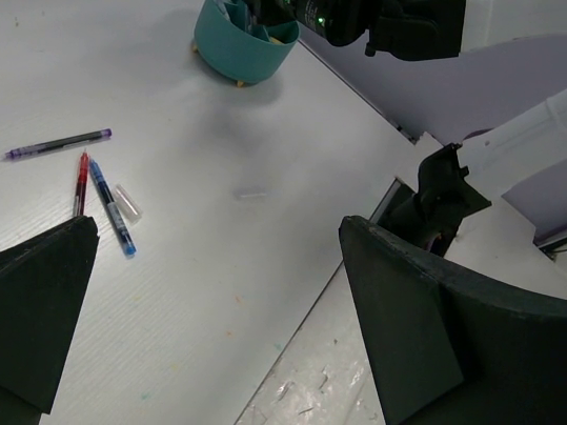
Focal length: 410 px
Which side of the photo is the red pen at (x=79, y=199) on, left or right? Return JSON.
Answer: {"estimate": "left"}
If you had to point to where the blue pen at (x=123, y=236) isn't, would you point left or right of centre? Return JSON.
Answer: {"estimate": "right"}
